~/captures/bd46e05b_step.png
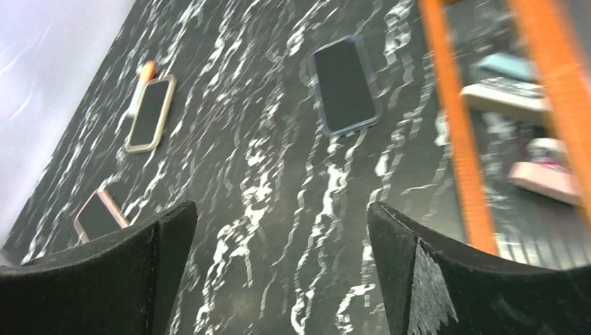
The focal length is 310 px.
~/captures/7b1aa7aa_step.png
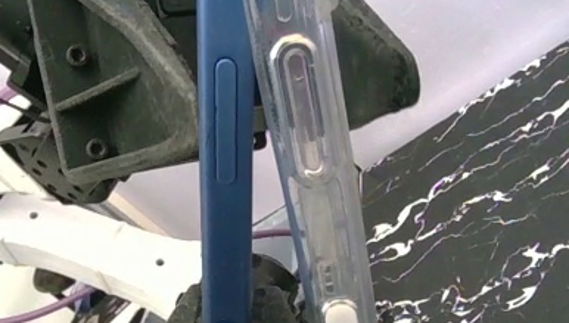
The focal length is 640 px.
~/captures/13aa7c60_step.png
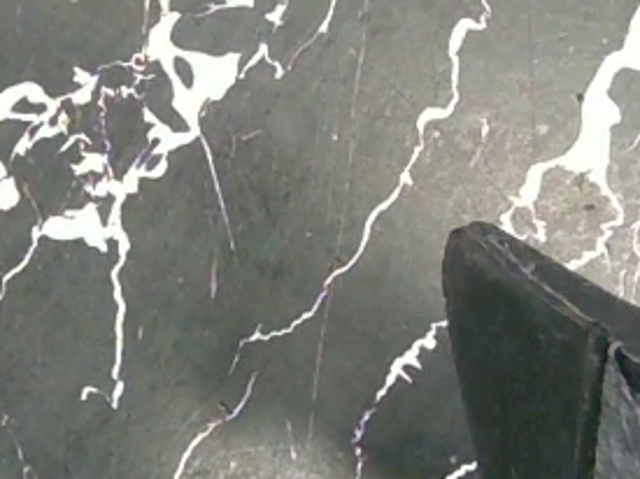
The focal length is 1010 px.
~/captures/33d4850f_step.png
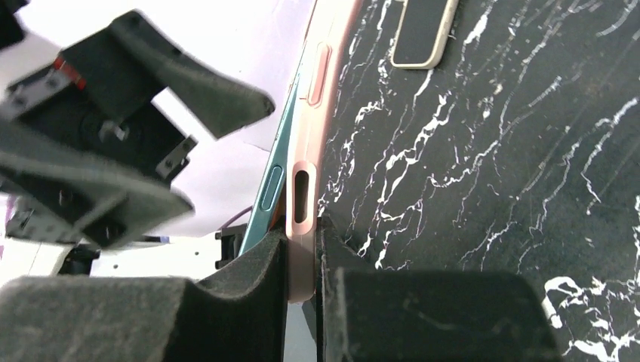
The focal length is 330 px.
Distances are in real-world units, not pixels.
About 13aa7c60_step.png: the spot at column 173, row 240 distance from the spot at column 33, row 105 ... 5.6 centimeters
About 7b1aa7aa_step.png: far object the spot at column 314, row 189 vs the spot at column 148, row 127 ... the spot at column 148, row 127
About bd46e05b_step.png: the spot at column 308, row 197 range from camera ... 38.4 centimeters
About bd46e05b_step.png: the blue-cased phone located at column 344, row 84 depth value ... 41.3 centimeters
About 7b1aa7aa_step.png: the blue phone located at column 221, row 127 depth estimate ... 9.0 centimeters
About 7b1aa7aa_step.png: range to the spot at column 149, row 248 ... 50.0 centimeters
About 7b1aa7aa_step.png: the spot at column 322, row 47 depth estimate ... 8.9 centimeters
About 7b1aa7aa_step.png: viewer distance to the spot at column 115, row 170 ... 18.6 centimeters
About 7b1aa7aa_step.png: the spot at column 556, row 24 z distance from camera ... 65.7 centimeters
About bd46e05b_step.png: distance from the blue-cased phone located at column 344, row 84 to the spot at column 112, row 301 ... 38.1 centimeters
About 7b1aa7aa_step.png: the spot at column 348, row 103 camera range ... 19.0 centimeters
